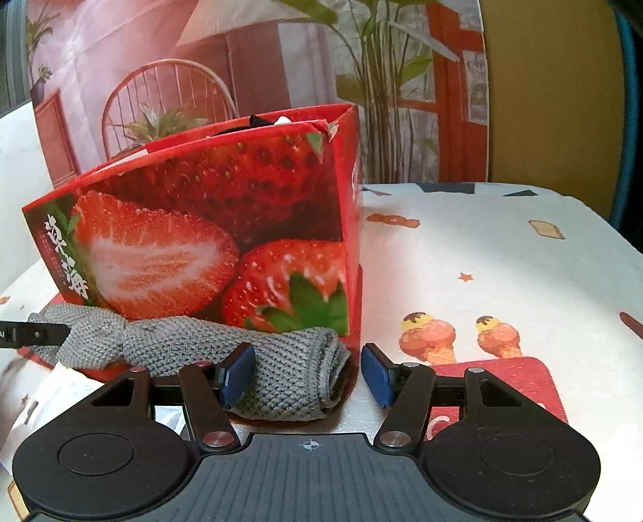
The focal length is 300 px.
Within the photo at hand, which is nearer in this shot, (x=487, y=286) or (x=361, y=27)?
(x=487, y=286)

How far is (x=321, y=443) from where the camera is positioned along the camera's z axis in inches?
2.23

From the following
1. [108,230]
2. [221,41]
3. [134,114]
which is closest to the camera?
[108,230]

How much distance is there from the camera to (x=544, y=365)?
13.1 cm

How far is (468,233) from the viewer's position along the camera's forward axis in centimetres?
27.1

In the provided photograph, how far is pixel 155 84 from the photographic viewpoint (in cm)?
49.9

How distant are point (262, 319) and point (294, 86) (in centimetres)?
49.1

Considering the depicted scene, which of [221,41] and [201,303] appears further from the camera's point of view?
[221,41]

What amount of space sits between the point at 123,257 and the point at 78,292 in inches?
4.19

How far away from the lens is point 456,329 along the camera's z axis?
0.560 feet

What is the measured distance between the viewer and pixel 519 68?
32.9 centimetres

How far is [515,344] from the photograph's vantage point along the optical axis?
14.9 centimetres

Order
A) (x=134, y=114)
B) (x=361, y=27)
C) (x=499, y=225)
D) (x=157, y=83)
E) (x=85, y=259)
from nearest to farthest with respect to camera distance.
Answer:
(x=85, y=259)
(x=499, y=225)
(x=361, y=27)
(x=157, y=83)
(x=134, y=114)

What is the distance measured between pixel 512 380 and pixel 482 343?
0.032 m

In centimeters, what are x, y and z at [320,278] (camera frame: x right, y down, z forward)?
(0.7, -0.1, 16.1)

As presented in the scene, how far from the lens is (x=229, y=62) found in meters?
0.463

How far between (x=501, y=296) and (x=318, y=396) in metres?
0.157

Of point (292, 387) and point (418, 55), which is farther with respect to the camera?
point (418, 55)

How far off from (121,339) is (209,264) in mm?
73

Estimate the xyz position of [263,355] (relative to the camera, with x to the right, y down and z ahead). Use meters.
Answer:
(-0.020, 0.033, 0.129)

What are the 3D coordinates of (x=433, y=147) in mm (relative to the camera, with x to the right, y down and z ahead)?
(239, -252, 494)

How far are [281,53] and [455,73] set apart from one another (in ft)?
1.064

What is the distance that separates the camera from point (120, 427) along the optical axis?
0.173ft
